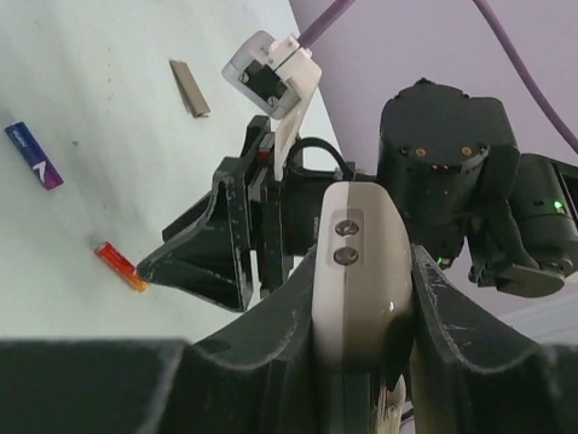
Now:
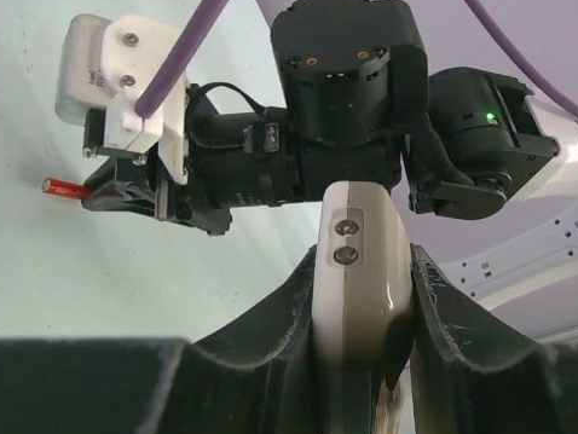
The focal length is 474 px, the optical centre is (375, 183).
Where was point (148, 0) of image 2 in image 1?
[213, 39]
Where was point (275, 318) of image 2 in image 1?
on the gripper
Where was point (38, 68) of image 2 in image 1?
[117, 97]
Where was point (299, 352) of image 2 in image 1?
on the gripper
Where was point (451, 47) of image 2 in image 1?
hidden
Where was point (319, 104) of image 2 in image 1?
moved
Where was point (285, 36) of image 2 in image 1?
moved
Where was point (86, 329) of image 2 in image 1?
hidden
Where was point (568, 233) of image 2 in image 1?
out of view
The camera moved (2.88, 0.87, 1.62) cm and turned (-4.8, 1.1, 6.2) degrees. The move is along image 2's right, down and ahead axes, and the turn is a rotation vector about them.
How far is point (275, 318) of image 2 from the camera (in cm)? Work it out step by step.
In image 1: it moves with the camera, so can't triangulate
Depth by eye ≈ 8.7 cm
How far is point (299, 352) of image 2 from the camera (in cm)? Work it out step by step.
In image 1: it moves with the camera, so can't triangulate
Depth by eye ≈ 7.5 cm
